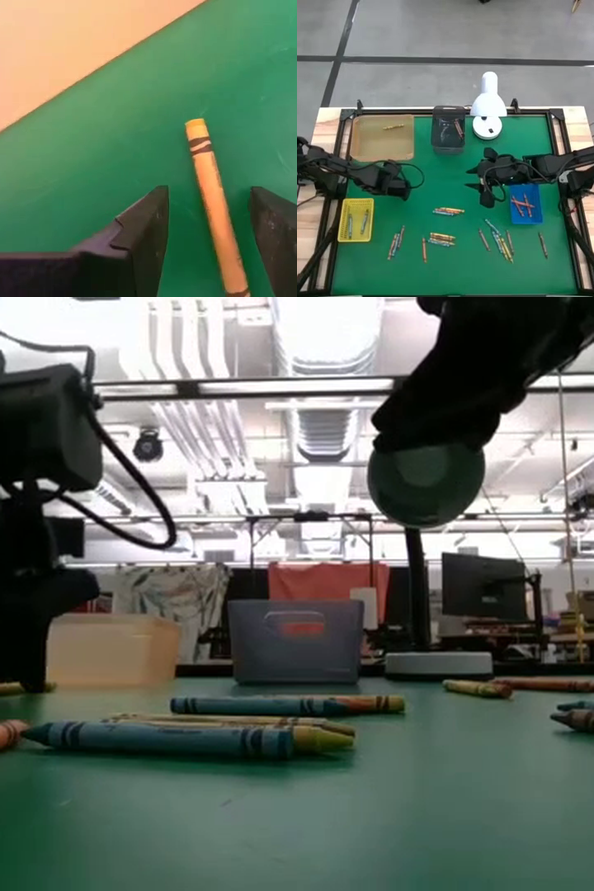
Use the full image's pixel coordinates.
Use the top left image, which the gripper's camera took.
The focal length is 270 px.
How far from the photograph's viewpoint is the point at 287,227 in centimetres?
6.9

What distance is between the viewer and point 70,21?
0.465ft

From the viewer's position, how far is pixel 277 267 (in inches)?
3.00

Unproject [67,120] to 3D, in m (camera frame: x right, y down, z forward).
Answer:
(-0.038, -0.013, 0.135)

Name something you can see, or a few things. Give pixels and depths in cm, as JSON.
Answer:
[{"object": "yellow crayon", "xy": [213, 198], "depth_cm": 10.3}]

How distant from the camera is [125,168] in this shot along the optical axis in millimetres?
123

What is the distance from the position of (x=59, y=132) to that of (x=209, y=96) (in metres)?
0.074

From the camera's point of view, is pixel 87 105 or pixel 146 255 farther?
pixel 87 105

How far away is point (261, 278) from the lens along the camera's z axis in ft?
0.330

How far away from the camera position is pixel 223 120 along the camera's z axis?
0.374ft

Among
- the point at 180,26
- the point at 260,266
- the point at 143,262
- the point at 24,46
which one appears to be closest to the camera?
the point at 143,262

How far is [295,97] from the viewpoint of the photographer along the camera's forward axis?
0.107 meters

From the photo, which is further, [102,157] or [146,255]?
[102,157]

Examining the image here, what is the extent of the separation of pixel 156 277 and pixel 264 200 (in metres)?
0.043

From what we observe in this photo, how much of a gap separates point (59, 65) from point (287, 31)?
0.110 meters

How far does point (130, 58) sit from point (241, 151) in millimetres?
68

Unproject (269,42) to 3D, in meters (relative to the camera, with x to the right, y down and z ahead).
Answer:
(0.054, -0.048, 0.113)

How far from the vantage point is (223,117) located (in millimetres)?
114
